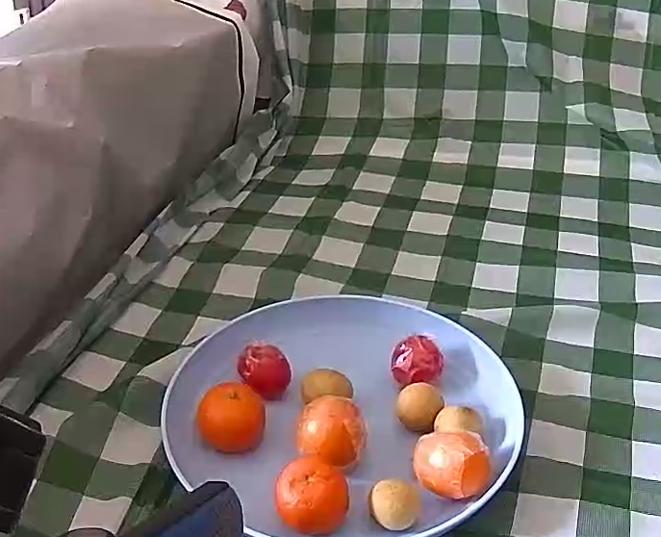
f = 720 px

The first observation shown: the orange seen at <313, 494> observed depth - 33 centimeters
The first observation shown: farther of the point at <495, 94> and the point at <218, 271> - the point at <495, 94>
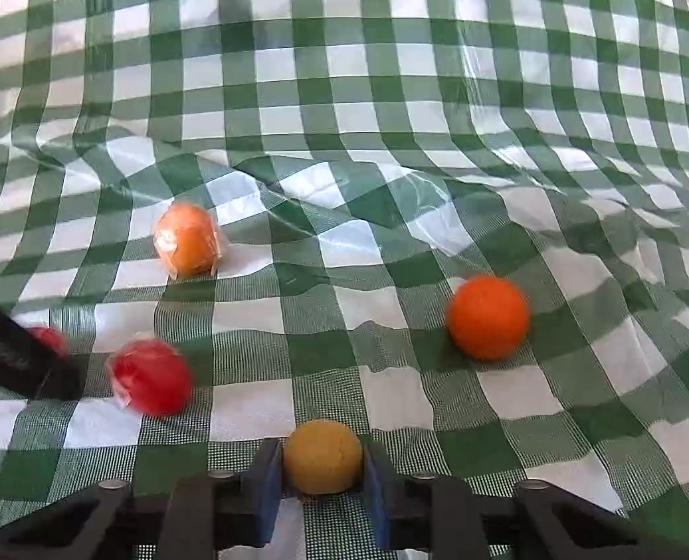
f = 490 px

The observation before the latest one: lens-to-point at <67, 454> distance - 38 centimeters
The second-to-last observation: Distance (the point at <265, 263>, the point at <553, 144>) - 30 centimeters
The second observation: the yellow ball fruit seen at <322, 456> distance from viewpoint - 13 centimeters
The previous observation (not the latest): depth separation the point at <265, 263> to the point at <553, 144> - 11 centimeters
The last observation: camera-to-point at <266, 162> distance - 32 centimeters
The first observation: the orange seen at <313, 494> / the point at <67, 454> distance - 15 centimeters
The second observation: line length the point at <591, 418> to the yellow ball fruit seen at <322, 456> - 12 centimeters
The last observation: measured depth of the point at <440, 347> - 22 centimeters
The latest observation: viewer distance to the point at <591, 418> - 18 centimeters
